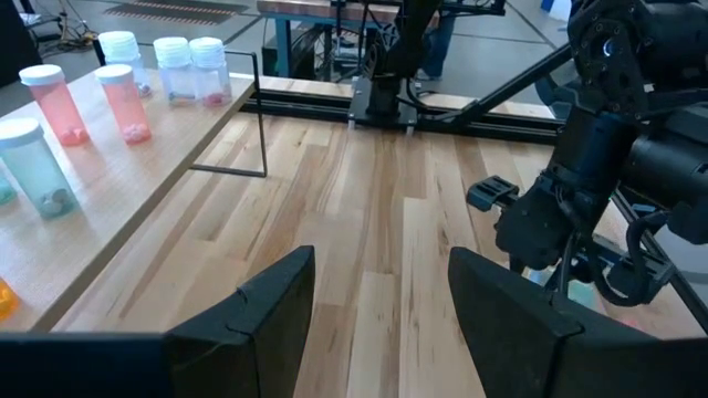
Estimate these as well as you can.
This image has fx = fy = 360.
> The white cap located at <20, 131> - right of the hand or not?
No
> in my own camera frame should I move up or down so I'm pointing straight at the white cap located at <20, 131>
Up
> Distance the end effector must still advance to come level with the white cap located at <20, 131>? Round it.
Approx. 11 cm
